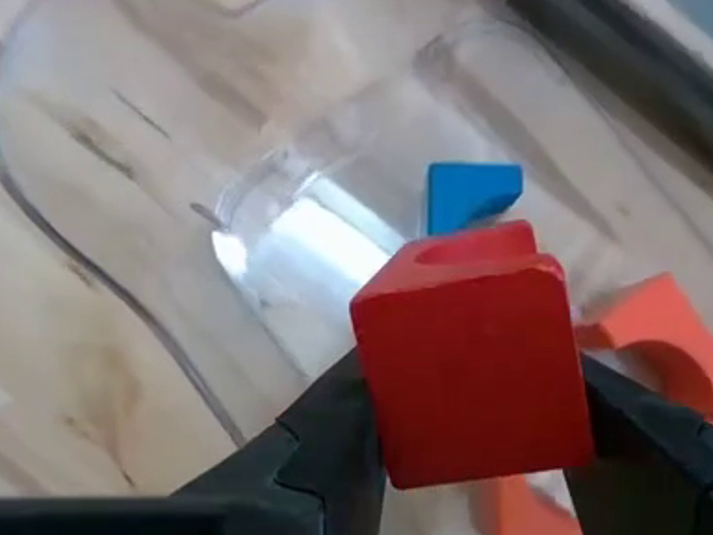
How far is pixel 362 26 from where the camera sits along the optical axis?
234 millimetres

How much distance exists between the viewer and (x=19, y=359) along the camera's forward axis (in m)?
0.217

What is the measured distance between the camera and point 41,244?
0.223m

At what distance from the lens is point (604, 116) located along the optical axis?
22.6 centimetres

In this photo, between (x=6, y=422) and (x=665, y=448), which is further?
(x=6, y=422)

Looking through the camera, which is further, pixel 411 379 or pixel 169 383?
pixel 169 383

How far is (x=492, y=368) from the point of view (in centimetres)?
8.1

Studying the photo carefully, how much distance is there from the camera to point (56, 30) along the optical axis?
236 mm

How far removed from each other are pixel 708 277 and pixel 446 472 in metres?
0.177

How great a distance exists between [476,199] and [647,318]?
0.065 meters

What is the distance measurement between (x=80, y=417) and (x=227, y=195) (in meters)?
0.090

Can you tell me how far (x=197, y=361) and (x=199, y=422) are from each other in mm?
21

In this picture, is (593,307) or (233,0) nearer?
(593,307)

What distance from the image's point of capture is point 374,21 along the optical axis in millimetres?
234

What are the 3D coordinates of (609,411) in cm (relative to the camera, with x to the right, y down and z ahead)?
(3.3, 1.9, 7.6)

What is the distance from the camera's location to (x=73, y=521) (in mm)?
38

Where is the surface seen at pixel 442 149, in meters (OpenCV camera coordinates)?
(0.033, -0.044, 0.225)

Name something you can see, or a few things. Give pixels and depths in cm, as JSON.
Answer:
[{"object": "orange arch block", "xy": [671, 363], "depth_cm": 18.6}, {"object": "red block", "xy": [474, 368], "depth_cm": 8.2}, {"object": "blue block", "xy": [474, 192], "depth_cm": 18.9}]
